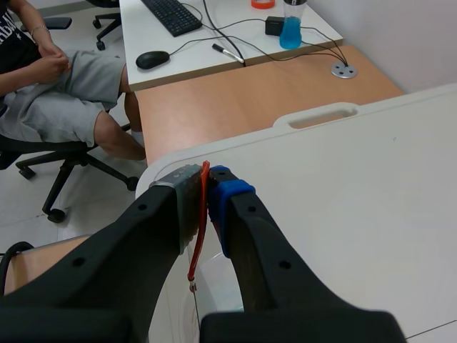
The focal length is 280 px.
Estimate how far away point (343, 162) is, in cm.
35.6
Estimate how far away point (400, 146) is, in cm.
36.6
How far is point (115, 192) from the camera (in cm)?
138.9
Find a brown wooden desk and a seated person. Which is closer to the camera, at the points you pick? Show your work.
Brown wooden desk: pixel (250, 101), depth ~ 75.0 cm
Seated person: pixel (60, 93), depth ~ 100.1 cm
Depths: 75.0 < 100.1
Closer: brown wooden desk
